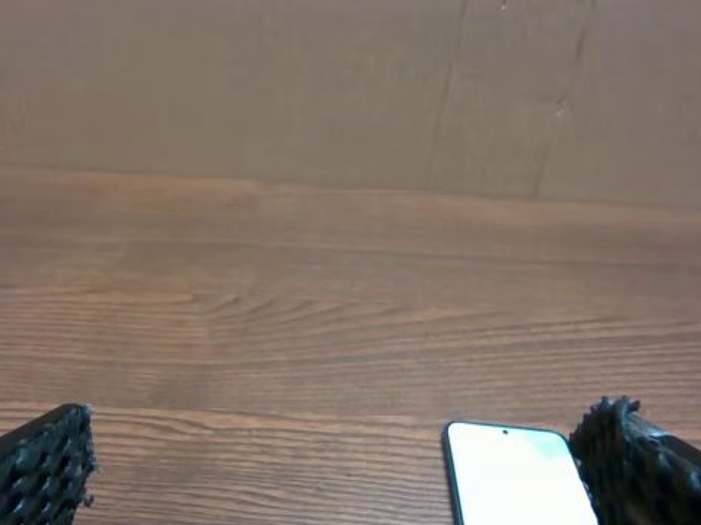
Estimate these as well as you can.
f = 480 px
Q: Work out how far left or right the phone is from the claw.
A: right: 4.3 inches
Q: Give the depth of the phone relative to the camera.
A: 10.4 inches
